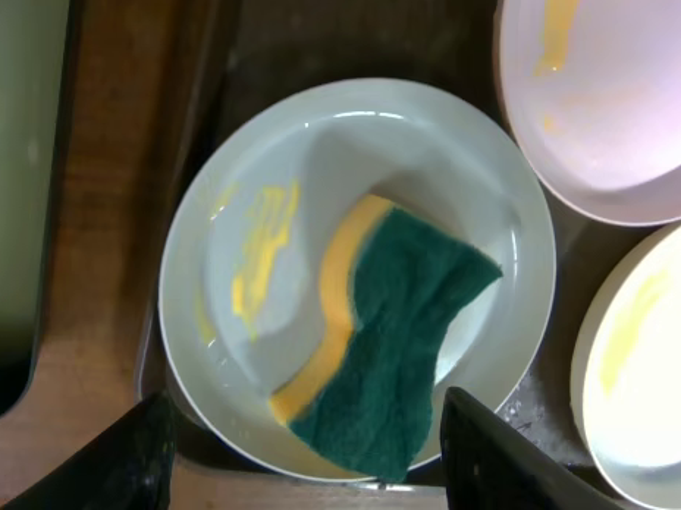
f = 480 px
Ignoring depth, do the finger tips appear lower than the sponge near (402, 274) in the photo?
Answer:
Yes.
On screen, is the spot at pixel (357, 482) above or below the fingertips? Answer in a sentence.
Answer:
The spot at pixel (357, 482) appears below the fingertips in the frame.
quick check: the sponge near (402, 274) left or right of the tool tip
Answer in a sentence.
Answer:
To reach the sponge near (402, 274), the hand has to go right.
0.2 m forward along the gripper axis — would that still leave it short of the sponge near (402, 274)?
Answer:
No.
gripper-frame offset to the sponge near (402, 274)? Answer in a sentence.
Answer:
Measured from the fingertips in the gripper frame, the sponge near (402, 274) lies 0.040 m right, 0.027 m down and 0.106 m forward.
